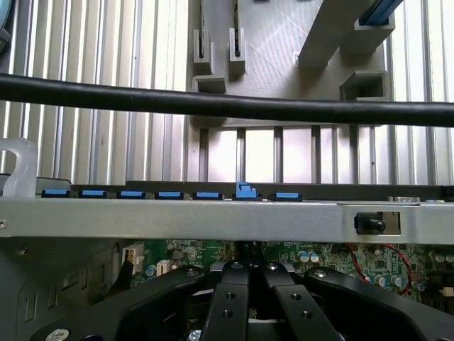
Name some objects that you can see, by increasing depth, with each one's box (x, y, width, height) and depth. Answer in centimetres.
- blue plastic clip: [276, 193, 23, 6]; 14.0 cm
- blue plastic clip: [155, 192, 29, 8]; 14.0 cm
- blue plastic clip: [117, 190, 28, 9]; 14.3 cm
- blue plastic clip: [41, 189, 29, 8]; 14.3 cm
- blue plastic clip: [82, 190, 24, 7]; 14.4 cm
- blue plastic clip: [234, 182, 26, 18]; 15.0 cm
- translucent plastic hook: [0, 138, 38, 59]; 15.2 cm
- green circuit board: [133, 240, 321, 61]; 26.1 cm

